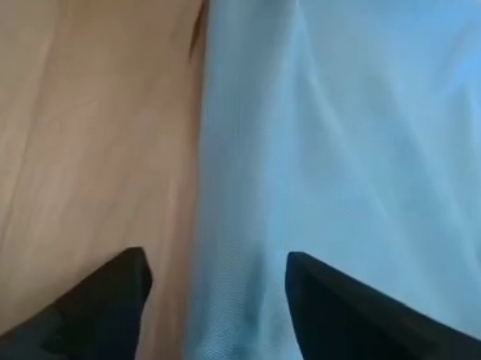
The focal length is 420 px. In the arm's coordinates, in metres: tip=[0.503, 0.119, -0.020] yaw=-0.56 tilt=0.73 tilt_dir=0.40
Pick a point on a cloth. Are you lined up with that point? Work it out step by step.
Cloth: pixel (369, 68)
Spot straight below the gripper: (198, 275)
Gap right in the picture ~ 0.085 m
Gap up in the picture ~ 0.089 m
Picture right, in the arm's axes = (cos(yaw), sin(yaw)) = (cos(-0.56), sin(-0.56)) = (0.847, -0.531)
Picture up, in the arm's axes = (-sin(yaw), cos(yaw)) = (0.531, 0.847)
Move = gap right * picture right + gap up * picture up = 0.085 * (0.847, -0.531) + 0.089 * (0.531, 0.847) = (0.119, 0.030) m
Goal = tip + move = (0.503, 0.119) + (0.119, 0.030) = (0.622, 0.149) m
Distance to move = sqrt(0.119**2 + 0.030**2) = 0.123 m
Lined up (within 0.02 m)? 0.123 >= 0.02, so no
